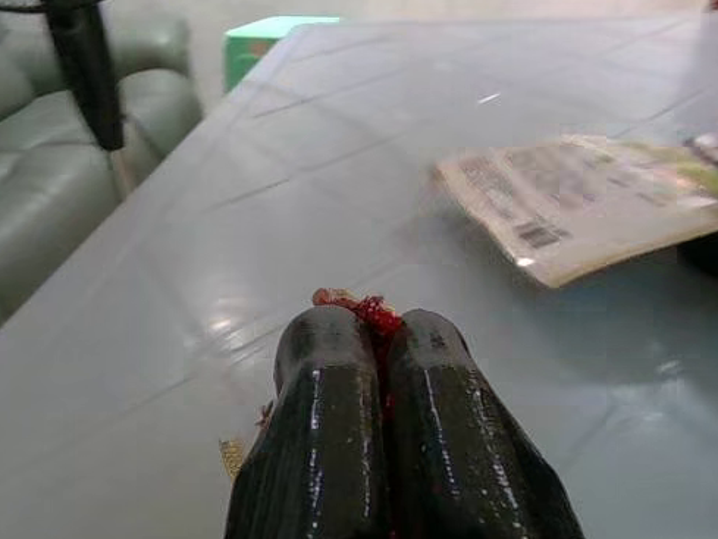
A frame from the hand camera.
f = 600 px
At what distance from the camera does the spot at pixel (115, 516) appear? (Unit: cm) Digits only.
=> 14.3
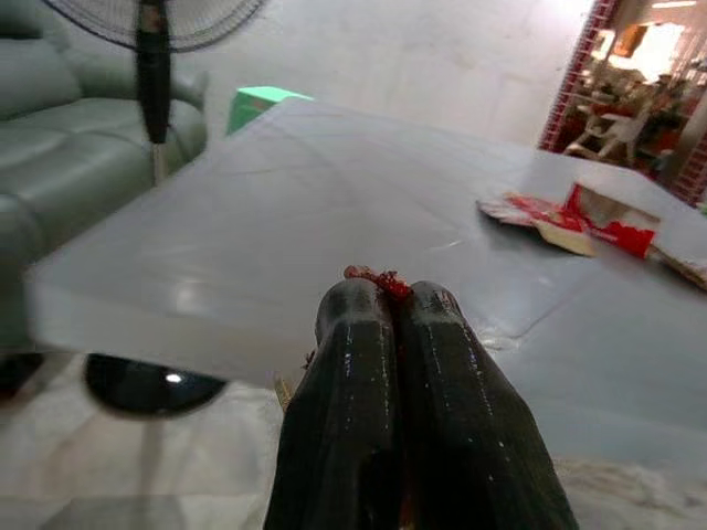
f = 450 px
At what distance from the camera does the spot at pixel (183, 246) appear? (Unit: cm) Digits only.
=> 34.5
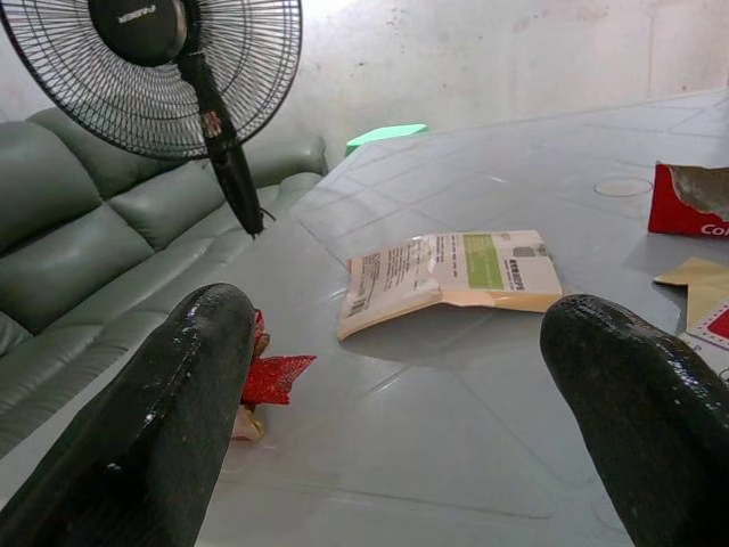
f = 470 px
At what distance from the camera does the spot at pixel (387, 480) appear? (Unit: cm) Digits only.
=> 20.9
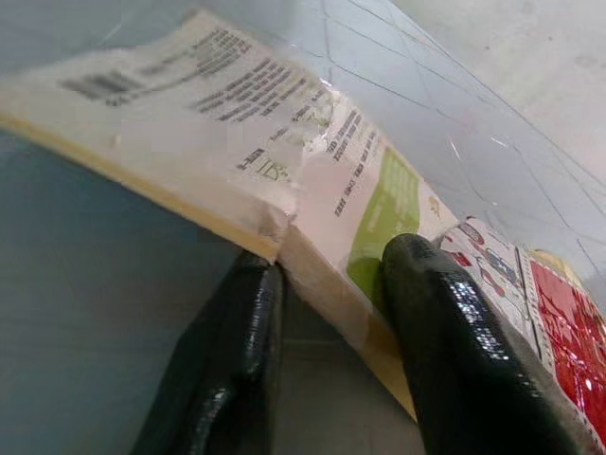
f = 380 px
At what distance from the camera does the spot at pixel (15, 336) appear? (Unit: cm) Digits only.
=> 7.4
